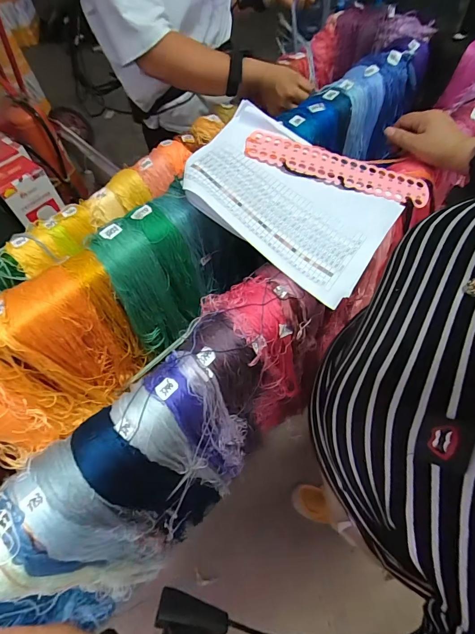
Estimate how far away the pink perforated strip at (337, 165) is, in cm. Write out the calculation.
Opposite edges: (246, 141), (429, 198)
Real size ≈ 30.6 cm
Size in pixels = √((429 − 246)² + (198 − 141)²) = 192 px
Focal length ≈ 350 px
Depth = focal length × real size / size in pixels = 350 × 30.6 / 192 = 55.8 cm
